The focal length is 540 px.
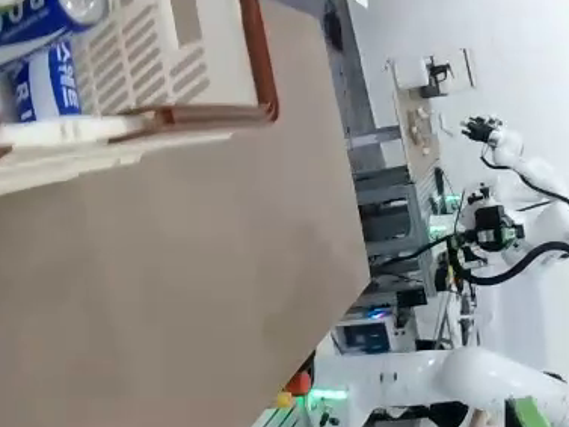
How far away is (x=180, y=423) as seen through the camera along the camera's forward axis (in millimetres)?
532

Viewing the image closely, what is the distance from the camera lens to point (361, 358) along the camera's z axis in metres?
1.14

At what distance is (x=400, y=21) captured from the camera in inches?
178.89

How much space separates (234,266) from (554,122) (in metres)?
4.16

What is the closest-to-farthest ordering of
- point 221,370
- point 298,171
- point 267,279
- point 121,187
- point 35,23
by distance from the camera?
point 35,23
point 121,187
point 221,370
point 267,279
point 298,171

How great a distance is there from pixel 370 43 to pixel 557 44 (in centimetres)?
163.7

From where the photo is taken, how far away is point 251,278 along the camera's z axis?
2.356 feet

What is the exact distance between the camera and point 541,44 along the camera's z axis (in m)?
4.01

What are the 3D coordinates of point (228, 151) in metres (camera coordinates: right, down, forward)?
(-0.074, -0.082, 0.710)

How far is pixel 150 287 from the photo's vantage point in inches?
20.82

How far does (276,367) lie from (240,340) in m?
0.10

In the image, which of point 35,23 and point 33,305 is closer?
point 35,23

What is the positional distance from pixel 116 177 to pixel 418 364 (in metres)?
0.79

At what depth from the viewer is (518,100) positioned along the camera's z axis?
4183mm

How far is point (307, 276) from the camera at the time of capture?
88.8 centimetres

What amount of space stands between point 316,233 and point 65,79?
618 millimetres

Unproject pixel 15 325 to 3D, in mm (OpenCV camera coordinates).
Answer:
(-207, 79, 376)

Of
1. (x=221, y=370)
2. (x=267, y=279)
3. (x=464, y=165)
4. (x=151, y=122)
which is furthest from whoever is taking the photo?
(x=464, y=165)

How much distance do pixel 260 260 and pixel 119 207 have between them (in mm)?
283

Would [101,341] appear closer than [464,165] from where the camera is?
Yes

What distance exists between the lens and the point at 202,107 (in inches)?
11.49

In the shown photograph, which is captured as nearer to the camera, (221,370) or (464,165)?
(221,370)

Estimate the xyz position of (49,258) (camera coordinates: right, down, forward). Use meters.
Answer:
(-0.193, 0.032, 0.417)
